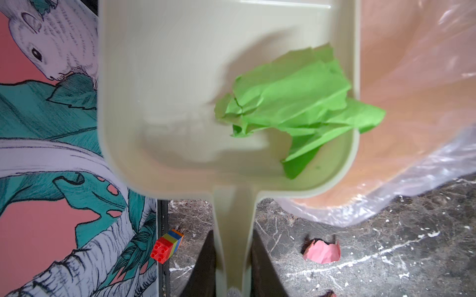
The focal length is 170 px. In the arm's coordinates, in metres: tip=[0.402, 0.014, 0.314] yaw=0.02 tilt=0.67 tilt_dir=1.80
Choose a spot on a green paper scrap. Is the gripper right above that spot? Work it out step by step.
Green paper scrap: at (296, 108)
Going straight down, the gripper lands at: (231, 240)
Error right in the picture ≈ 0.035 m
Error up in the picture ≈ 0.062 m
Picture right, in the arm's axes = (cos(yaw), sin(yaw)) = (cos(0.02), sin(0.02)) = (1.000, 0.020)
Picture up, in the arm's axes = (-sin(yaw), cos(yaw)) = (-0.020, 1.000)
Move = error right × picture right + error up × picture up = 0.035 × (1.000, 0.020) + 0.062 × (-0.020, 1.000) = (0.034, 0.063) m
New position = tip + move = (0.402, 0.014) + (0.034, 0.063) = (0.436, 0.077) m
Length of the move = √(0.034² + 0.063²) = 0.072 m
Lined up (within 0.02 m)? 0.072 ≥ 0.02, so no
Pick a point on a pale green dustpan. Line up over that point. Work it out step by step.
Pale green dustpan: at (167, 89)
Going straight down, the gripper lands at: (231, 240)
Error right in the picture ≈ -0.032 m
Error up in the picture ≈ 0.079 m
Picture right, in the arm's axes = (cos(yaw), sin(yaw)) = (cos(0.02), sin(0.02)) = (1.000, 0.020)
Picture up, in the arm's axes = (-sin(yaw), cos(yaw)) = (-0.020, 1.000)
Move = error right × picture right + error up × picture up = -0.032 × (1.000, 0.020) + 0.079 × (-0.020, 1.000) = (-0.034, 0.078) m
New position = tip + move = (0.402, 0.014) + (-0.034, 0.078) = (0.368, 0.092) m
Length of the move = √((-0.034)² + 0.078²) = 0.085 m
Lined up before moving (within 0.02 m)? 0.085 ≥ 0.02, so no
